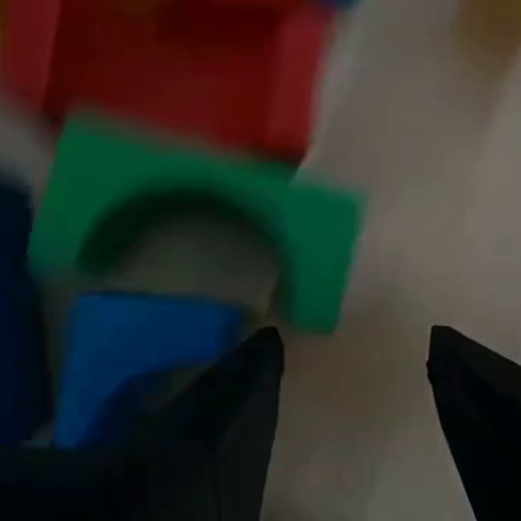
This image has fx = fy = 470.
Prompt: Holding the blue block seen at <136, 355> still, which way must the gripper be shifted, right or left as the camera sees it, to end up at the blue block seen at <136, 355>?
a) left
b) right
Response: a

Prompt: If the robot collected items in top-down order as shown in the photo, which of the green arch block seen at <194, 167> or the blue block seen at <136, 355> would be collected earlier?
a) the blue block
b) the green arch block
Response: b

